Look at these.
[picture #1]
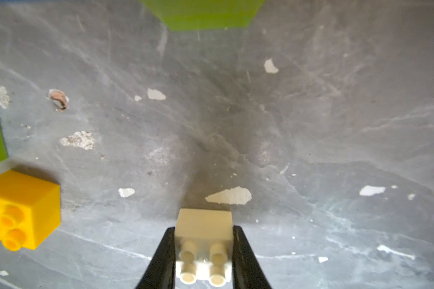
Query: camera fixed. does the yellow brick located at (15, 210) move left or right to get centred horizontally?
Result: right
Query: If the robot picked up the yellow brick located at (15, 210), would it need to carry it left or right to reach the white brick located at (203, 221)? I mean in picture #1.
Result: right
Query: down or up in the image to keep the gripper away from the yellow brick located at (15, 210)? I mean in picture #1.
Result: down
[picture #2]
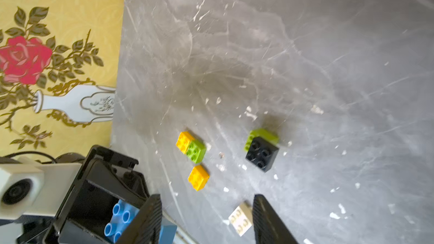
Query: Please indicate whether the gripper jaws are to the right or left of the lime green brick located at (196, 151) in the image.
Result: right
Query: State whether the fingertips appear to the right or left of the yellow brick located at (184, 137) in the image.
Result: right
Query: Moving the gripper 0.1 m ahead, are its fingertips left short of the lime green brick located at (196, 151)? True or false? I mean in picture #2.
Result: true
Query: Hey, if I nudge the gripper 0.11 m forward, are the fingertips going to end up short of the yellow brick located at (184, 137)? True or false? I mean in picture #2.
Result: true
